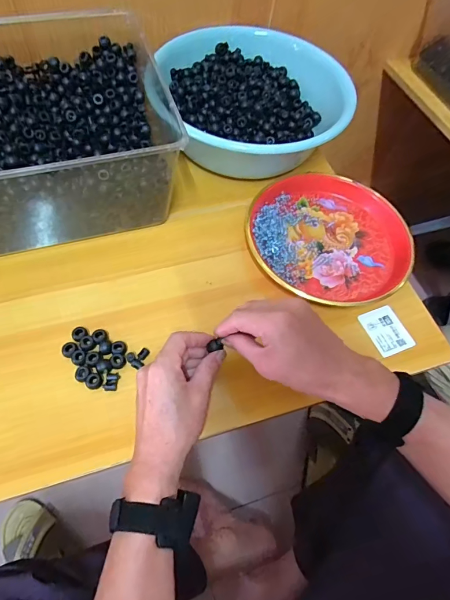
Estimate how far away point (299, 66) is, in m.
0.532
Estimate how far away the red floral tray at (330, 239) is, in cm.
51.7
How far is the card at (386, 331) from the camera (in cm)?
46.9
